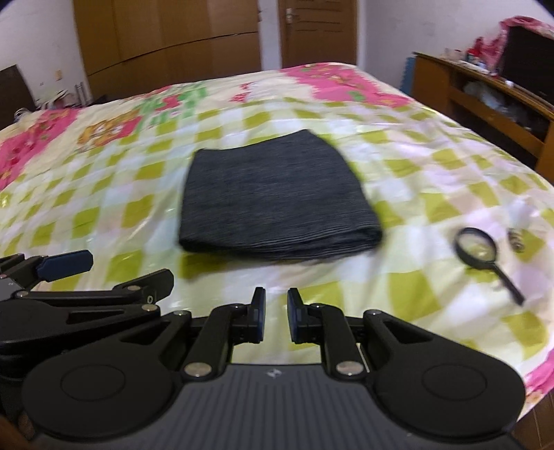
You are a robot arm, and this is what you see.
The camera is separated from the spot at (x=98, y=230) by 0.32 m.
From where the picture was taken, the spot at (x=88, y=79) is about 1.55 m away.
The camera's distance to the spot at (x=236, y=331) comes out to 0.09 m.
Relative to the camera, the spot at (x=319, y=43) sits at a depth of 2.17 m.
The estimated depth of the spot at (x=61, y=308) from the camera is 0.07 m.
